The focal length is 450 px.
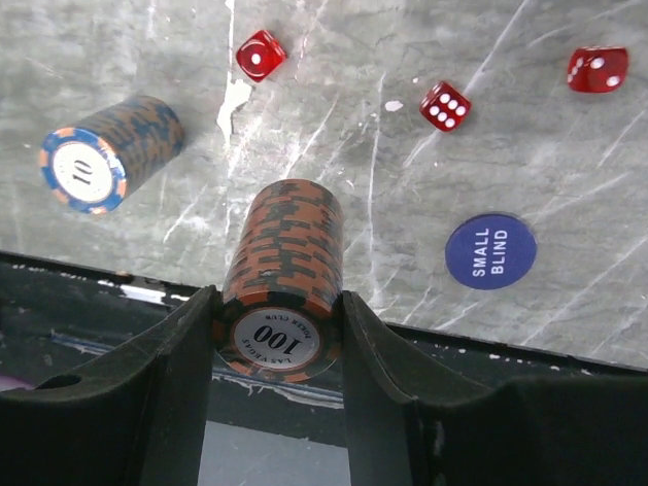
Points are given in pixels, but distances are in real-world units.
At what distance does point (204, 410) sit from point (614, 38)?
8.89 inches

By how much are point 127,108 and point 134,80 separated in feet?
0.100

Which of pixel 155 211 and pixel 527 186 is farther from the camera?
pixel 155 211

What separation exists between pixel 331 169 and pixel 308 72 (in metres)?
0.052

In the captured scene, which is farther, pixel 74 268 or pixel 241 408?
pixel 241 408

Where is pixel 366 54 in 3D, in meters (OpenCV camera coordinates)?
(0.020, -0.090, 0.215)

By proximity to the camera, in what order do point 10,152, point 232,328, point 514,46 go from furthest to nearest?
point 10,152 > point 514,46 > point 232,328

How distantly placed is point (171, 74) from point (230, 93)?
3.2 centimetres

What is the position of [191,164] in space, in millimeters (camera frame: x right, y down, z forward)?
(-76, -45, 251)

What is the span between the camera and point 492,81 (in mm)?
216

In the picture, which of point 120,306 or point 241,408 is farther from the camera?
point 241,408

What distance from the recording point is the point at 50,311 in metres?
0.317

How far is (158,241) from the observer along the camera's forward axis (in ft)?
0.916

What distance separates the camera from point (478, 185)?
0.241 m

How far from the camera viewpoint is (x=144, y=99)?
0.229m

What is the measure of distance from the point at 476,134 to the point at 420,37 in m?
0.055

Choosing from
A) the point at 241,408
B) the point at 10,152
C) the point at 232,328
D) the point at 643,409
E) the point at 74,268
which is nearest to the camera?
the point at 643,409

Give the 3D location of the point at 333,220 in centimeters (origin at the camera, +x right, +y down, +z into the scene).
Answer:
(0.3, -0.8, 17.0)

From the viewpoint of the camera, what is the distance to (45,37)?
0.736ft

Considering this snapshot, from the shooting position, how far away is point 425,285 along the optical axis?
275mm

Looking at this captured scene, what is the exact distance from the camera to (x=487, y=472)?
44 mm

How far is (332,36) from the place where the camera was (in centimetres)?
21.2

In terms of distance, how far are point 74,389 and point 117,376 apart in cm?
1.0
